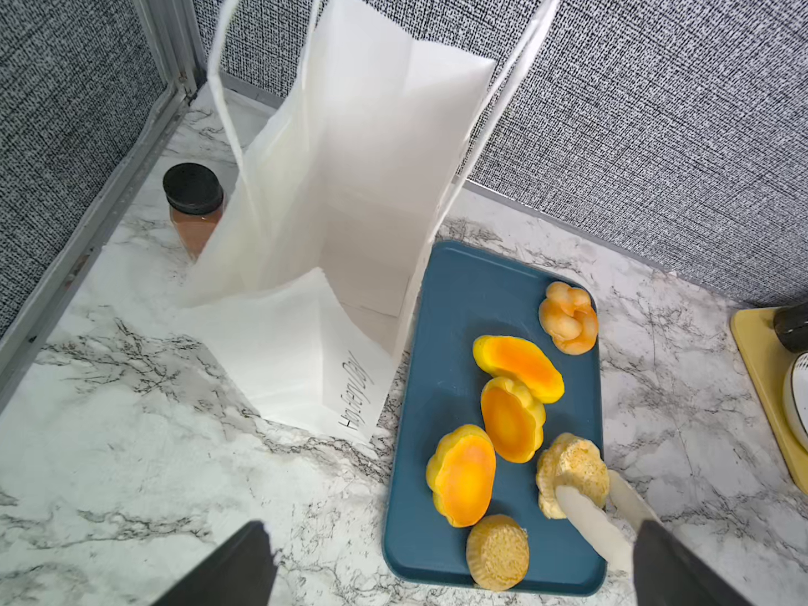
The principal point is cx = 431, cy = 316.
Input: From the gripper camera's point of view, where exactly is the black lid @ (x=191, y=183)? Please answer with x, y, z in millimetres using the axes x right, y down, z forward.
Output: [-218, -116, 323]
